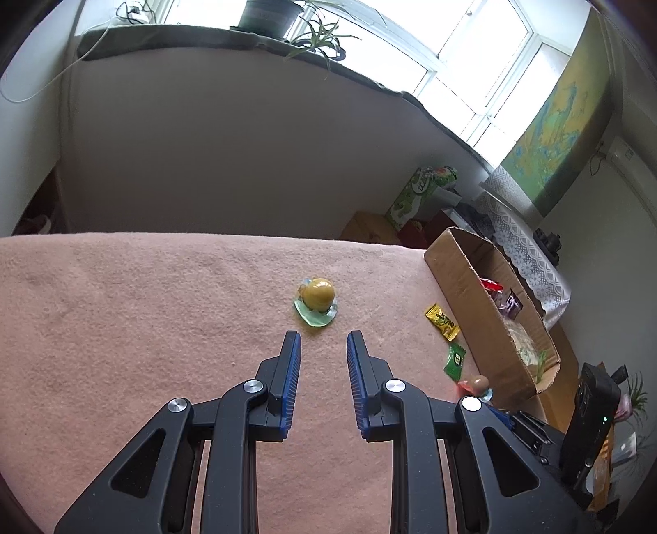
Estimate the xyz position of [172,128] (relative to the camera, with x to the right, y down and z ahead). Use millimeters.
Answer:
(-337, -322, 419)

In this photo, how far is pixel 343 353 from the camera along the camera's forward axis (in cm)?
19.5

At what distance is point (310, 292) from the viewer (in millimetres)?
205

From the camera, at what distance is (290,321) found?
0.194 metres

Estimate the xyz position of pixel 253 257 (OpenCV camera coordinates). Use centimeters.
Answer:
(-6.2, -1.4, 21.8)

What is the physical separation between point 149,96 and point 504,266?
0.772 metres

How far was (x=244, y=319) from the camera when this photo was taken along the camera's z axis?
0.177 metres

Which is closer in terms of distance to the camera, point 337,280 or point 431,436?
point 431,436

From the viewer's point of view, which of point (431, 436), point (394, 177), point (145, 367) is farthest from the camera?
point (394, 177)

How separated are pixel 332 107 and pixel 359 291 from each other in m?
0.513

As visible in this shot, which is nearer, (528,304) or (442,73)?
(528,304)

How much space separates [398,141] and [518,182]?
90.6 centimetres

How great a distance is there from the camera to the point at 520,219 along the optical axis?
1221mm

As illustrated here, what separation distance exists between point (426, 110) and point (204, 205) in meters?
0.710

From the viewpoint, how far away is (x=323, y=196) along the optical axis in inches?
30.39

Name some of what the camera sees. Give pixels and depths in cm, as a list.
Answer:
- yellow jelly cup [318,296]: 20.4 cm

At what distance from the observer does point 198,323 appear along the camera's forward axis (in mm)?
159

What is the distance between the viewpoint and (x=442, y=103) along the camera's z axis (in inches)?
53.87
